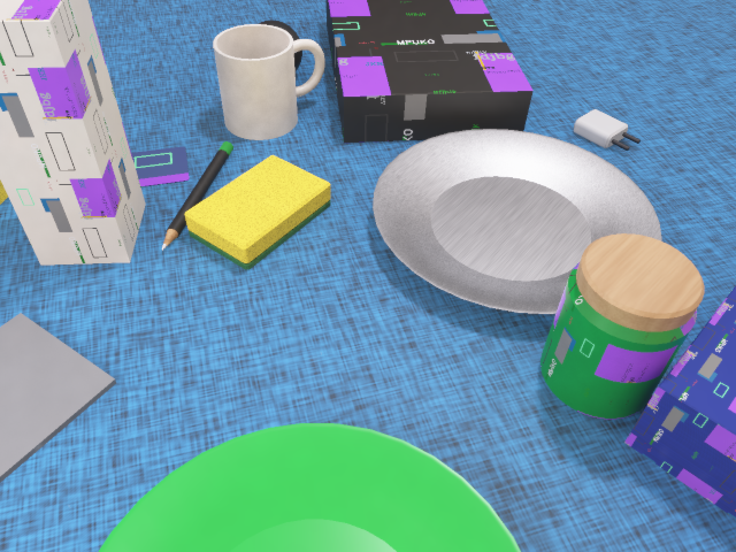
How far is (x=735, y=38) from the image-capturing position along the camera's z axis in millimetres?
803

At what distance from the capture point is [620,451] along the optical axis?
0.394 metres

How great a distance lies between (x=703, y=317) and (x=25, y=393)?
47.0cm

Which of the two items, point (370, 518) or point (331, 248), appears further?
point (331, 248)

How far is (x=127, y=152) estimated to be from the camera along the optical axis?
49.8 cm

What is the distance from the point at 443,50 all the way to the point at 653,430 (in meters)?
0.432

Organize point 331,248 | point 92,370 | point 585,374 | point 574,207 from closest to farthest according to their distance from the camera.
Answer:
point 585,374 < point 92,370 < point 331,248 < point 574,207

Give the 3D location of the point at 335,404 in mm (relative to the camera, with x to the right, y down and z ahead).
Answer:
(-21, 82, 413)

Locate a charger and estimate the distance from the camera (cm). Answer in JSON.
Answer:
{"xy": [603, 130], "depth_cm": 61.7}

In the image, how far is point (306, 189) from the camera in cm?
52.8

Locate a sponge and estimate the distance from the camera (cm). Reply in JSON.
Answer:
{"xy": [258, 211], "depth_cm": 50.6}

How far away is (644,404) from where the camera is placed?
15.94 inches

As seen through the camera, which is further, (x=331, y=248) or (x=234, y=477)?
(x=331, y=248)

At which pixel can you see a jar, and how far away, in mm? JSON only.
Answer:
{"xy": [620, 324], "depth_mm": 349}

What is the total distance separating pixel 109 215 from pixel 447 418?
0.277 meters

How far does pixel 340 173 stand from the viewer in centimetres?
58.6

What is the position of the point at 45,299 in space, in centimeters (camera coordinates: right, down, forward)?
(-23.5, 1.7, 46.9)

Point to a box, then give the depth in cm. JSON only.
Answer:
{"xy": [422, 69], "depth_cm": 62.1}

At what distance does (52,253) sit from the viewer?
0.484 meters

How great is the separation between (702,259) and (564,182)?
0.130m

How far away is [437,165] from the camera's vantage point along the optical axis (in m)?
0.577
